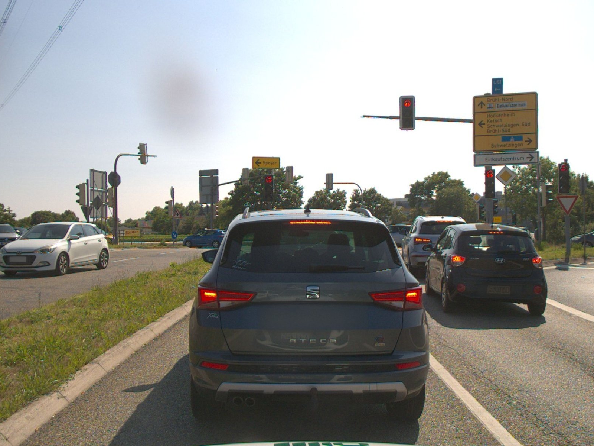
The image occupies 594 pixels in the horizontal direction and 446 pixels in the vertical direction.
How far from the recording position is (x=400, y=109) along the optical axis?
24898 millimetres

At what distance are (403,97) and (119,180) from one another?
19.6m

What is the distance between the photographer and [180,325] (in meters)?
8.77

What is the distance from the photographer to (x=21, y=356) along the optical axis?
5.96 m

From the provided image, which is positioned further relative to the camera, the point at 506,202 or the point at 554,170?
the point at 506,202

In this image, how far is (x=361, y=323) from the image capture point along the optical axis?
3.94 meters

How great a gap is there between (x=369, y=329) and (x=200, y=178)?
49.8 meters

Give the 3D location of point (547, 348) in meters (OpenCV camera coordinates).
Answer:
(3.06, 1.45, 7.35)

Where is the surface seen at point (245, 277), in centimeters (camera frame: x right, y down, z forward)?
(-35, 35, 402)

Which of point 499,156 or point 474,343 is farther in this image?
point 499,156

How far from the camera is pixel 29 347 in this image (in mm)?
6265

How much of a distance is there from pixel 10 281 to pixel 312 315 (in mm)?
13274

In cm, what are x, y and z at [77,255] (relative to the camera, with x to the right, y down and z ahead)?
(-648, 90, 1762)

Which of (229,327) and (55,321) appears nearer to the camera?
(229,327)

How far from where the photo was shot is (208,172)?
171ft

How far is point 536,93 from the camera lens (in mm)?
24083

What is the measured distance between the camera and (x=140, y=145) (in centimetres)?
4017

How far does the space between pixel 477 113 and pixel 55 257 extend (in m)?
17.2

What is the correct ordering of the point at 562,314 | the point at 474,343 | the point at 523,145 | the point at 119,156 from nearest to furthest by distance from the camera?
the point at 474,343
the point at 562,314
the point at 523,145
the point at 119,156

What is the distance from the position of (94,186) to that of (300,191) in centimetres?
3726

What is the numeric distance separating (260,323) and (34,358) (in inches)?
117

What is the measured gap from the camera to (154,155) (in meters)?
41.1

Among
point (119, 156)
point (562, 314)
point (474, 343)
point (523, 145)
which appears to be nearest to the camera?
point (474, 343)
